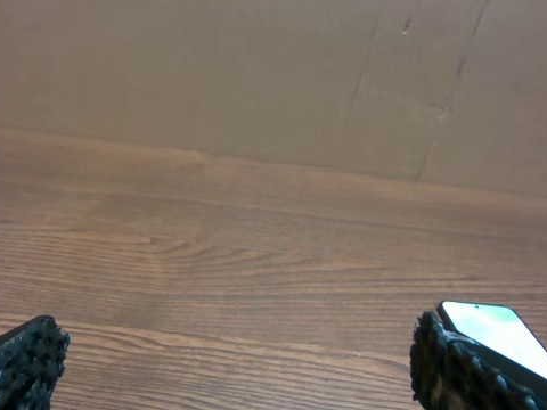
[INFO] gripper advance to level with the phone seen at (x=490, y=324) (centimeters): 19
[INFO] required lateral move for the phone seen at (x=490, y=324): right
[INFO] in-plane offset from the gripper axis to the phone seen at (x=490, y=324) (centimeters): right by 23; down by 18
